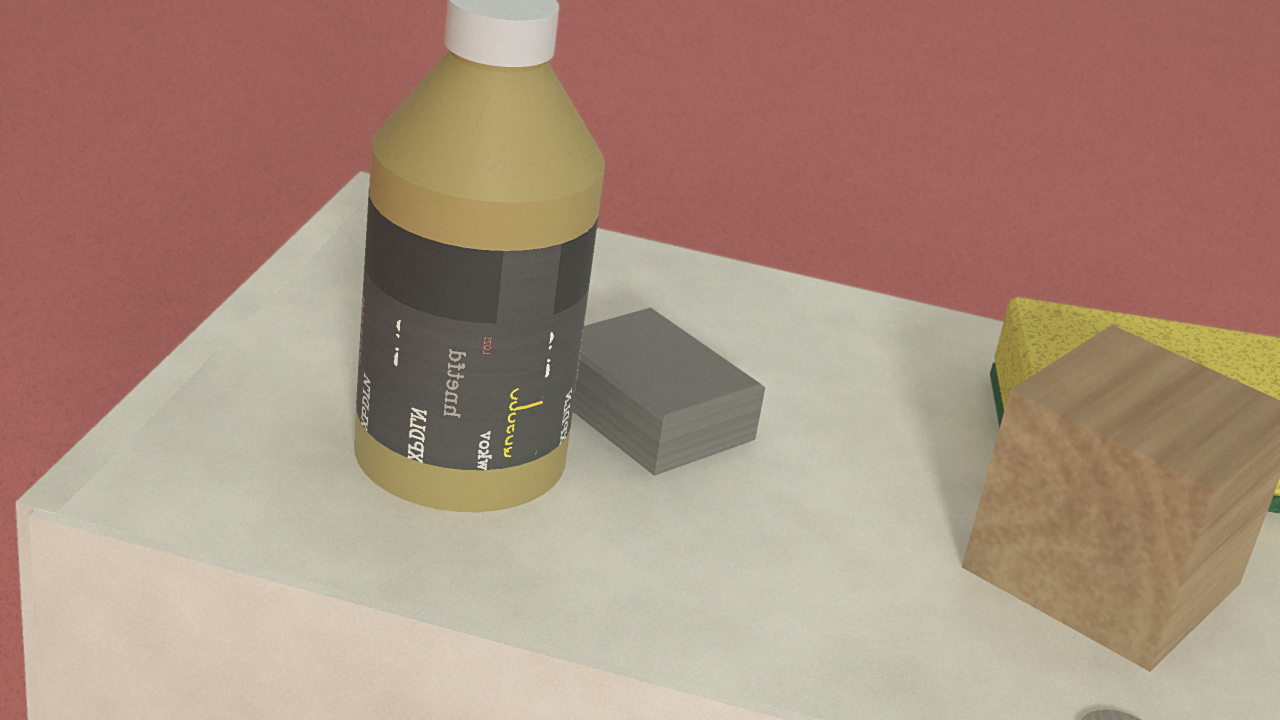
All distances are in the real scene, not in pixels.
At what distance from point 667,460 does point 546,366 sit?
6.3 cm

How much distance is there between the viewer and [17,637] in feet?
3.760

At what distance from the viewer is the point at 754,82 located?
2204mm

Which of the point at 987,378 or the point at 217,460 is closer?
the point at 217,460

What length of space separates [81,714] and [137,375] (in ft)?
3.119

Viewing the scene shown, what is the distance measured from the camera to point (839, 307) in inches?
26.11

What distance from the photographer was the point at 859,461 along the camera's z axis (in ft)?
1.873

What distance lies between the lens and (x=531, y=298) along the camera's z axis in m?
0.487

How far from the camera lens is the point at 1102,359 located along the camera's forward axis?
20.44 inches

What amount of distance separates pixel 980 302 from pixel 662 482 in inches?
49.44

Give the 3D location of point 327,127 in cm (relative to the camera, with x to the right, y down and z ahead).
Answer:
(-33.9, -25.2, 191.3)

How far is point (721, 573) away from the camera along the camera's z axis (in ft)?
1.669

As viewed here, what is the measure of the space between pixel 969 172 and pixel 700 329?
146.7 centimetres

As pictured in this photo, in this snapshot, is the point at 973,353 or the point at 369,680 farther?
the point at 973,353

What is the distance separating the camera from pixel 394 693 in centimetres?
48.7

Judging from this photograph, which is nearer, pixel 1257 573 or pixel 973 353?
pixel 1257 573

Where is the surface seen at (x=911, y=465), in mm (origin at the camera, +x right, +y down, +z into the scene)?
(88, 34, 573)

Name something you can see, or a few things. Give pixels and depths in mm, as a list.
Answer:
- cube [1126,492]: 482 mm
- block [662,392]: 548 mm
